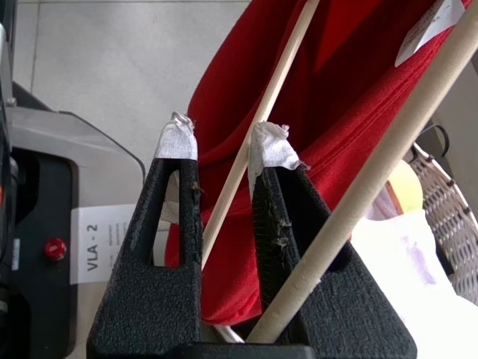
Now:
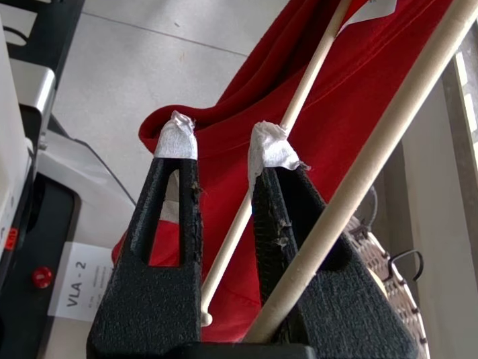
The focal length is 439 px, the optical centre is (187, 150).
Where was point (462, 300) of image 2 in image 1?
out of view
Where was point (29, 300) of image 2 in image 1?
[48, 274]
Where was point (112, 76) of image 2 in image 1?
[90, 55]
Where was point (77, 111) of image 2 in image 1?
[62, 95]
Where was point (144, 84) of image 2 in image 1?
[123, 54]
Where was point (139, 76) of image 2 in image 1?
[117, 48]
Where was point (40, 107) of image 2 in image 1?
out of view
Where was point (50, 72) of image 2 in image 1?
out of view
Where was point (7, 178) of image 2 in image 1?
out of view
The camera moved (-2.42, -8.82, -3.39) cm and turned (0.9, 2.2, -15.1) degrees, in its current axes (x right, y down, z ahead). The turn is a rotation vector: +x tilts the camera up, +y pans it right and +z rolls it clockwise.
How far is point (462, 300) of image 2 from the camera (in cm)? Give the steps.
Match in image 1: out of view, so can't triangulate
Depth ~ 79.4 cm
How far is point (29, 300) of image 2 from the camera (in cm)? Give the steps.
Match in image 1: (48, 274)
Lens distortion: small
Without the rotation = (48, 274) rotated by (-0.9, -2.2, 15.1) degrees = (0, 240)
Disparity in y = 240 - 300 = -60 px
Pixels from centre = 240 - 150 = 90 px
Depth = (focal length * move down - pixels from centre * move ahead) / disparity = (439 * (-8.82) - 90 * (-3.39)) / (-60) = (-3871.98 - (-305.1)) / (-60) = -3566.88 / (-60) = 59.4 cm
